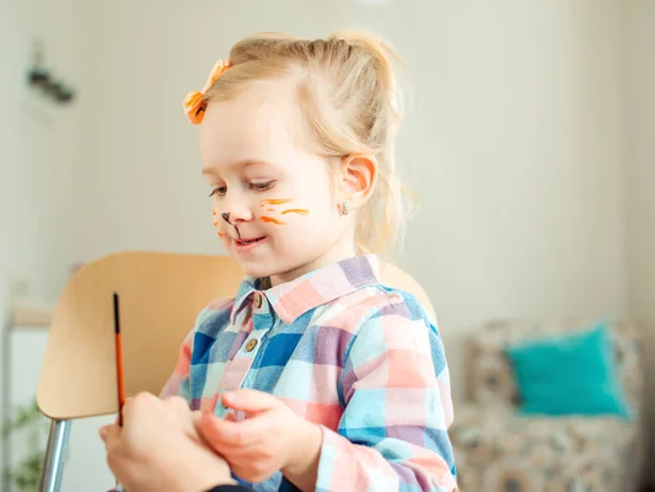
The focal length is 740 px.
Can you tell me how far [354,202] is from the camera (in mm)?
554

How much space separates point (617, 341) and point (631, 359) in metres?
0.07

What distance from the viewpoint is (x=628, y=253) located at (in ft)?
8.71

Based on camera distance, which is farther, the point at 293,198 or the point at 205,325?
the point at 205,325

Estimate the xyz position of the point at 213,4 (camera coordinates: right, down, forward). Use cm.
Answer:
(-34, -72, 218)

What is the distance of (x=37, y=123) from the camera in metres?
2.01

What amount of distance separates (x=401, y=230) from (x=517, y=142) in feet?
6.93

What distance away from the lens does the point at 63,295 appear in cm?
72

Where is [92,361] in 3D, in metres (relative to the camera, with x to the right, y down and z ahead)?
(-0.23, 0.11, 0.72)

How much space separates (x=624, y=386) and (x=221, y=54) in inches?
63.7

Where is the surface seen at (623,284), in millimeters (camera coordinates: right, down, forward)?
(1061, 139, 2665)

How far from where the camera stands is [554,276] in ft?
8.71

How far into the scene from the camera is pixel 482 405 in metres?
2.48

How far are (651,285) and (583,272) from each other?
23 centimetres

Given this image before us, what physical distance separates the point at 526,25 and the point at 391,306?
94.5 inches

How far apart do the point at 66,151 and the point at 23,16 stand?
1.28 feet

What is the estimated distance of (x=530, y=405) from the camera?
2320 mm

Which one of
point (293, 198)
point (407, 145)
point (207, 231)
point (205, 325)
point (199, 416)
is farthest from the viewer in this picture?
point (207, 231)

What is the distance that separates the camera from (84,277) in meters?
0.73

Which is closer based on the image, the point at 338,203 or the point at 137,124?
the point at 338,203

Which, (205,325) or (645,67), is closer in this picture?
(205,325)

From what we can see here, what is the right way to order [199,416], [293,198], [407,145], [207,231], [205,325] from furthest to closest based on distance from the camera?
[207,231] > [407,145] > [205,325] > [293,198] > [199,416]

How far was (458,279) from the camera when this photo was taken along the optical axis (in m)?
2.64
